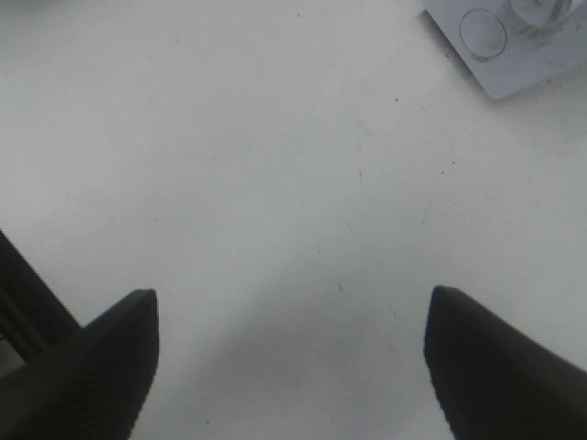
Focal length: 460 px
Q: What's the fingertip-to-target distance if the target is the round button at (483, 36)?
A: 10.7 in.
